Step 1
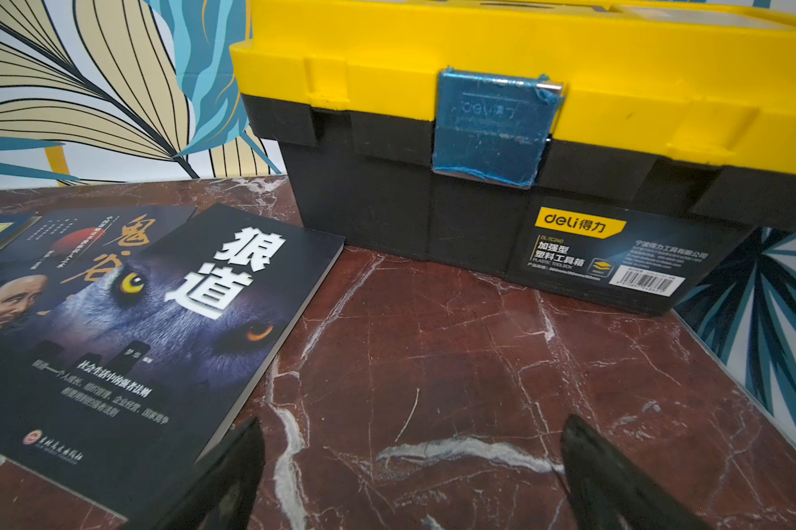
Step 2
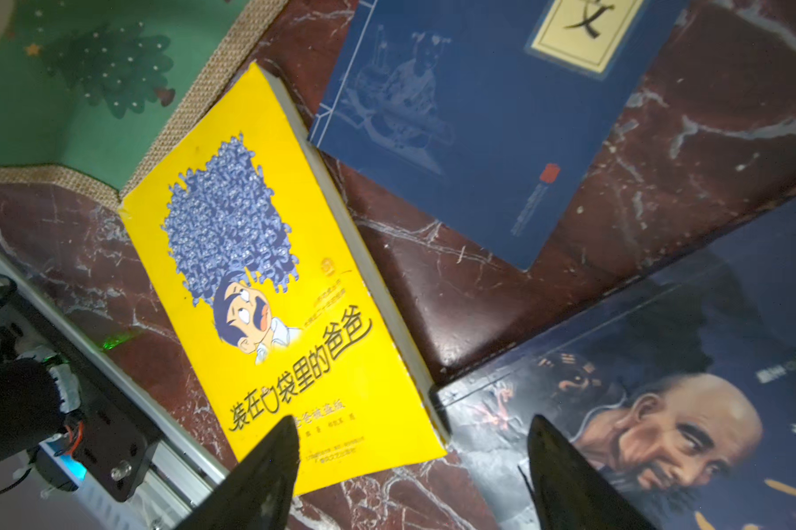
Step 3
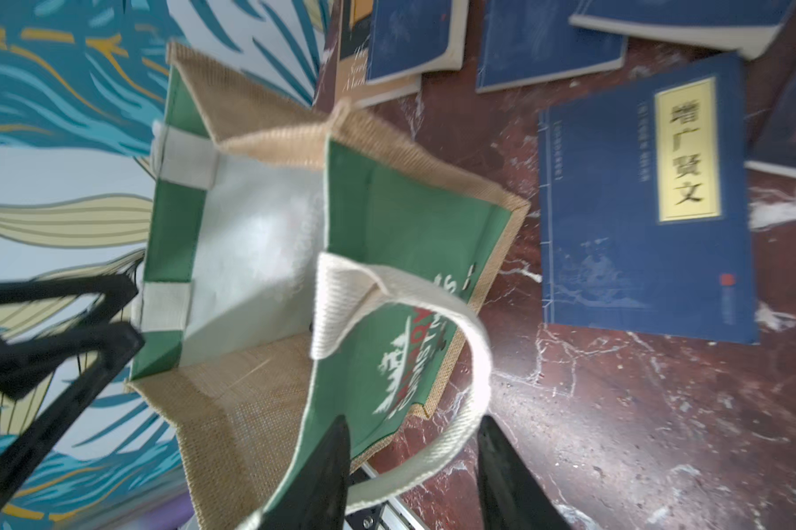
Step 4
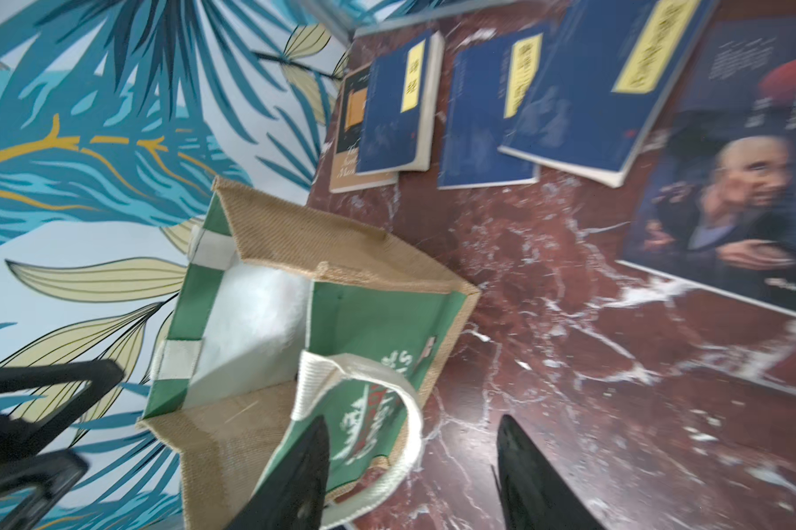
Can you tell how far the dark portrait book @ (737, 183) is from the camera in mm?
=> The camera is 244 millimetres from the dark portrait book @ (737, 183).
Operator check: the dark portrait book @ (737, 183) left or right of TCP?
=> Should be right.
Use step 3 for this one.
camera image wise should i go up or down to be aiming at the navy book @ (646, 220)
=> Looks like up.
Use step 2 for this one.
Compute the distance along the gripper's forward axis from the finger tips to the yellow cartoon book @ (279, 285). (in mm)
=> I'd say 85 millimetres.
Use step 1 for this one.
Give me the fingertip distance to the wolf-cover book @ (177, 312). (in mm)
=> The gap is 209 millimetres.
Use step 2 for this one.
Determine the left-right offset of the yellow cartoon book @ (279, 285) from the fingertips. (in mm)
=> 77 millimetres left, approximately.
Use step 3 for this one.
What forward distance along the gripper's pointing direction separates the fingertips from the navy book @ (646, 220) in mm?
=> 157 millimetres in the pointing direction.
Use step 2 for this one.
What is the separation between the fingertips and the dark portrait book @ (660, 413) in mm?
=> It measures 115 millimetres.
